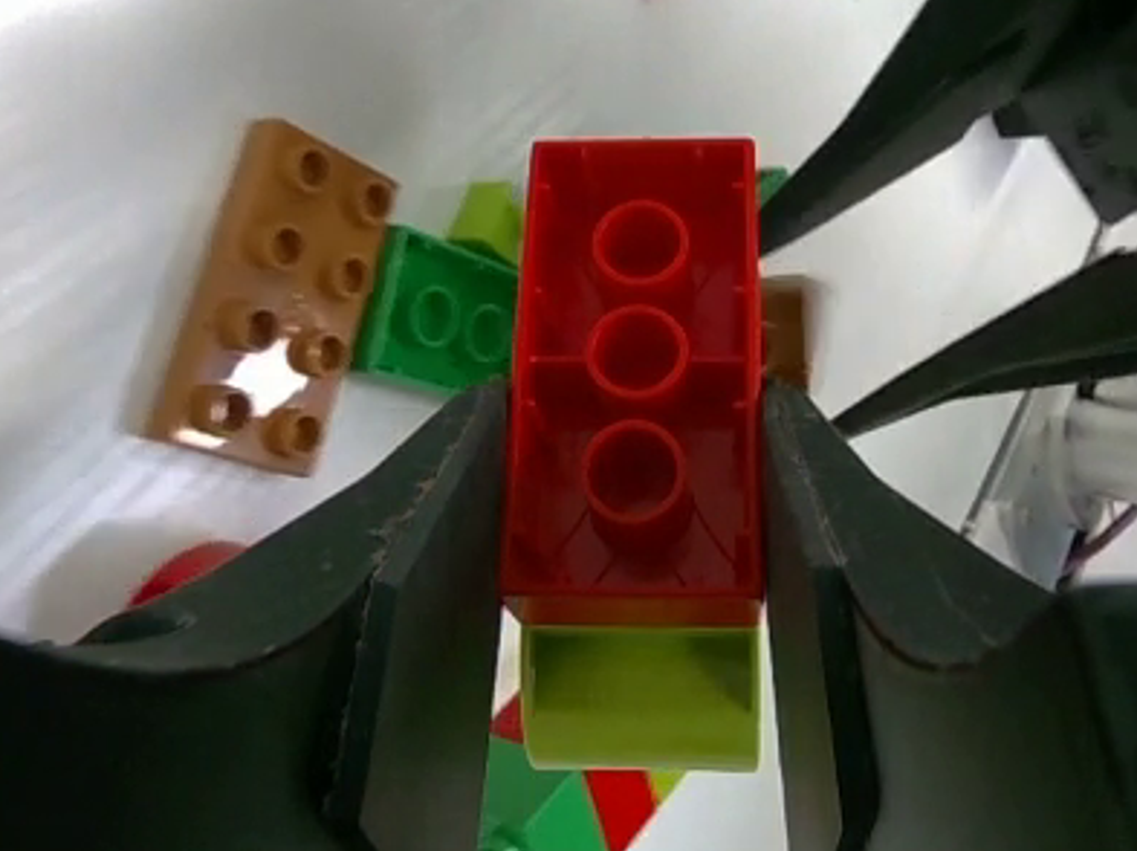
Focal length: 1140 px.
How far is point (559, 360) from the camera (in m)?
0.14
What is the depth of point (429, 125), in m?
0.26
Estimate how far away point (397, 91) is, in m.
0.25
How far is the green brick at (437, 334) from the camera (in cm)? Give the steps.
Physical size ≈ 3.1 cm
Endpoints: (424, 387), (461, 247)
Apparent size = √((461 - 424)² + (387 - 247)²) = 145 px
Distance = focal length × physical size / apparent size = 1140 × 3.1 / 145 = 24.4 cm
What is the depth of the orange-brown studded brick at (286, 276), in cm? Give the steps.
Physical size ≈ 6.2 cm
Endpoints: (226, 456), (330, 146)
Apparent size = √((330 - 226)² + (456 - 146)²) = 327 px
Distance = focal length × physical size / apparent size = 1140 × 6.2 / 327 = 21.6 cm
